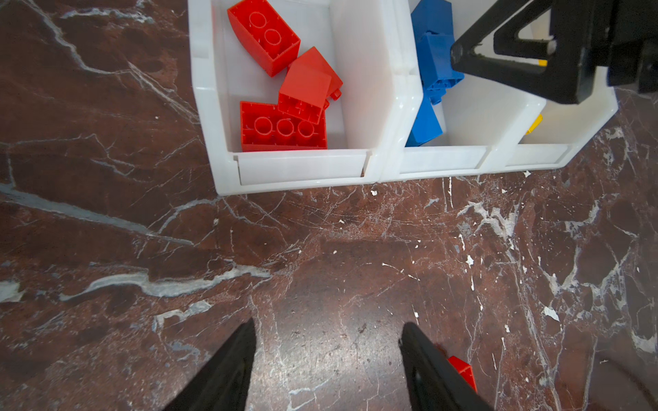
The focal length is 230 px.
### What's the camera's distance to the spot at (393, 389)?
About 20.0 cm.

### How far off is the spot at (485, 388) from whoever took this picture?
Depth: 22.9 cm.

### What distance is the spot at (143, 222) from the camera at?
Somewhere near 16.0 cm.

